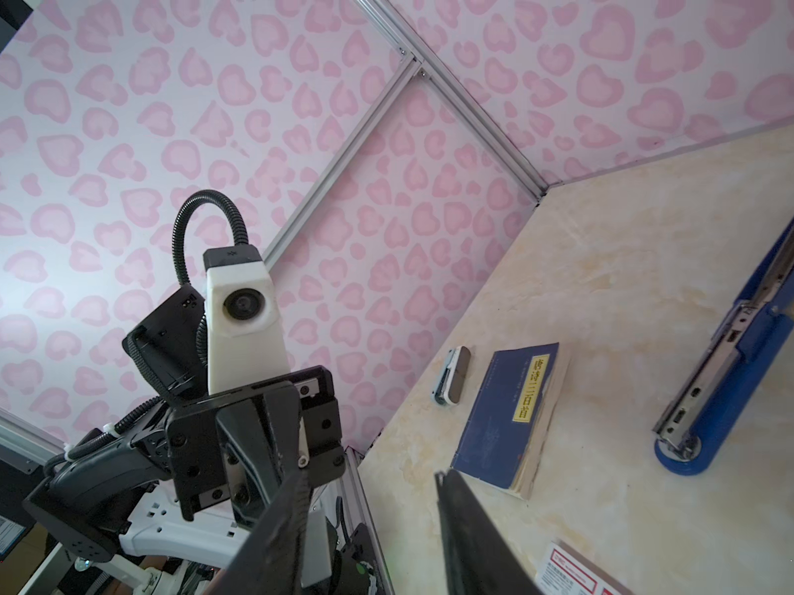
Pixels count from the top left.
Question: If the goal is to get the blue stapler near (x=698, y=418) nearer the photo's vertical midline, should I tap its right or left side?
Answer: right

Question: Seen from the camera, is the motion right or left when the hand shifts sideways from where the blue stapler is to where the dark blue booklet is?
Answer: left

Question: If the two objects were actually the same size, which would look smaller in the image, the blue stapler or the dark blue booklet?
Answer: the dark blue booklet

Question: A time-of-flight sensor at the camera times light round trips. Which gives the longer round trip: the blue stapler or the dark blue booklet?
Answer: the dark blue booklet

